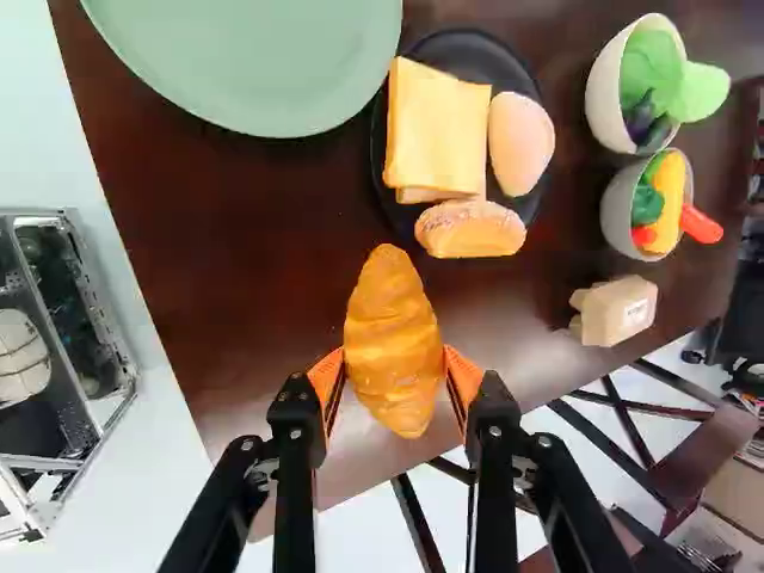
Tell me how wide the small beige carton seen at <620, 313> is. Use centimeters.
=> It's about 13.7 centimeters across.
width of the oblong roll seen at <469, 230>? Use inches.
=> I'd put it at 2.4 inches.
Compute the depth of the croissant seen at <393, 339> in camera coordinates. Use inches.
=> I'd say 6.6 inches.
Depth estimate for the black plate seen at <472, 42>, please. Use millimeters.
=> It's roughly 303 millimeters from the lens.
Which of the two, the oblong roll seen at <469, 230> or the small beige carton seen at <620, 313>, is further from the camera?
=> The small beige carton is further away.
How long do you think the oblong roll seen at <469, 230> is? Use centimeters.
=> Approximately 12.9 centimeters.
